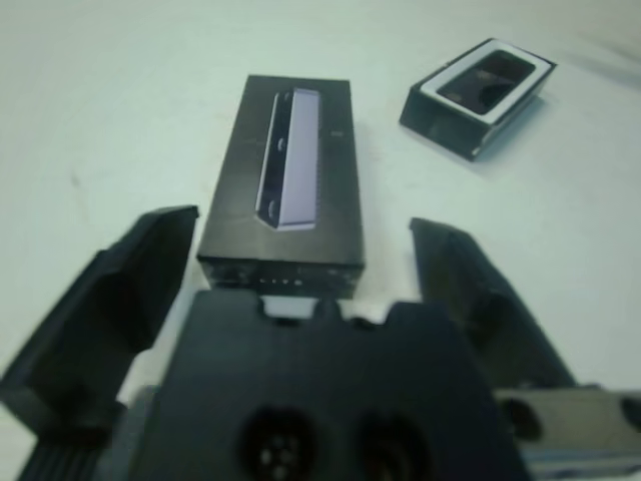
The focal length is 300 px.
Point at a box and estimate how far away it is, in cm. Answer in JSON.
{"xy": [283, 234], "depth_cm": 9.6}
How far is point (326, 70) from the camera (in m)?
0.21
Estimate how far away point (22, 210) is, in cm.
13.2
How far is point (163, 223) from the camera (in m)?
0.09
